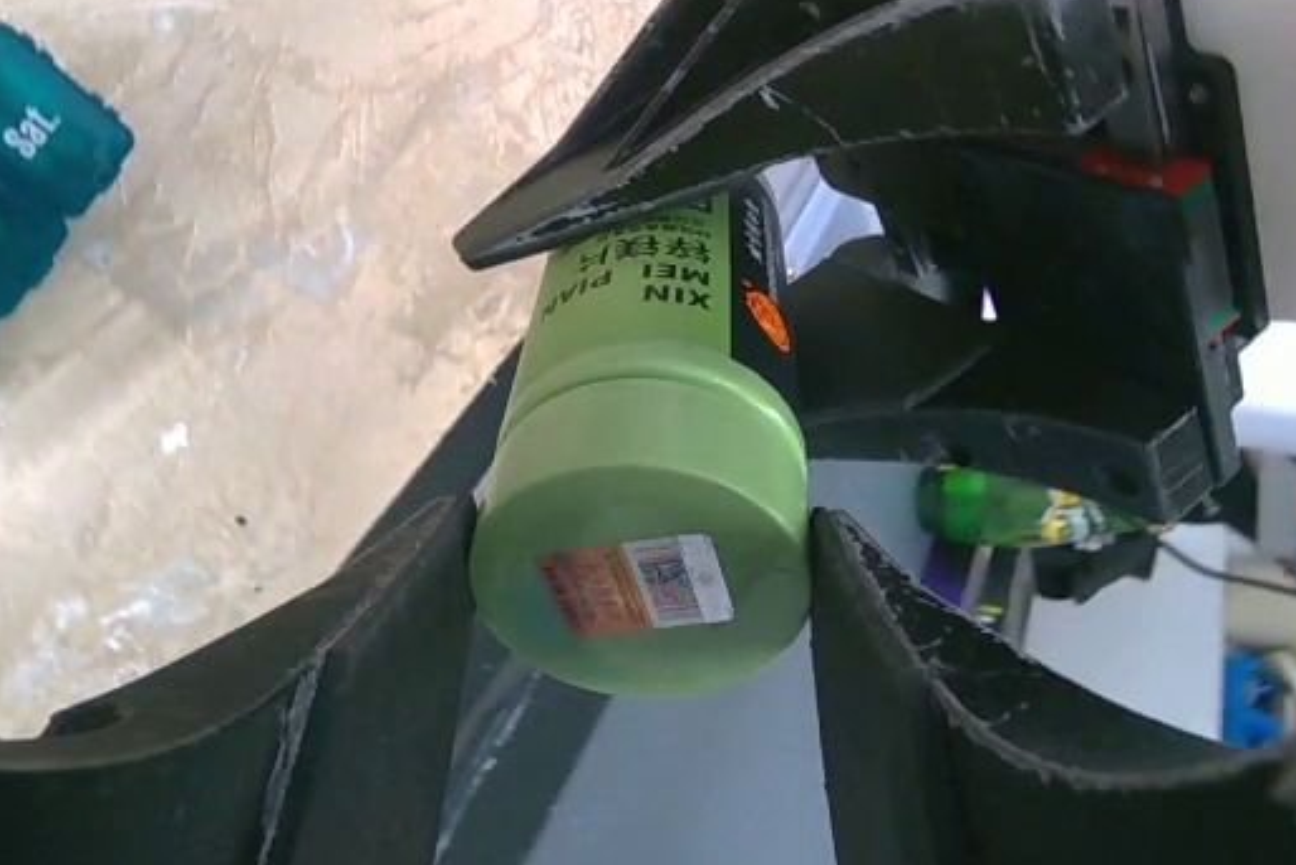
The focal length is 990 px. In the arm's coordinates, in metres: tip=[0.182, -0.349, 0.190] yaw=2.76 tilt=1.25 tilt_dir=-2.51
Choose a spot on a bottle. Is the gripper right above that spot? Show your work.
Bottle: at (641, 523)
Where the gripper would land: (36, 484)
Offset right in the image ≈ -0.014 m (as if seen from straight overhead; perspective puts the point's pixel right of the landing spot)
Offset up in the image ≈ 0.000 m
Image right, in the arm's axes = (cos(yaw), sin(yaw)) = (cos(2.76), sin(2.76)) = (-0.928, 0.372)
Image up, in the arm's axes = (-sin(yaw), cos(yaw)) = (-0.372, -0.928)
Move = offset right · image right + offset up · image up = -0.014 · (-0.928, 0.372) + 0.000 · (-0.372, -0.928) = (0.013, -0.005) m
Target = tip + move = (0.182, -0.349) + (0.013, -0.005) = (0.195, -0.354) m
Distance to move = √(0.013² + (-0.005)²) = 0.014 m
Lined up (within 0.02 m)? 0.014 < 0.02, so yes
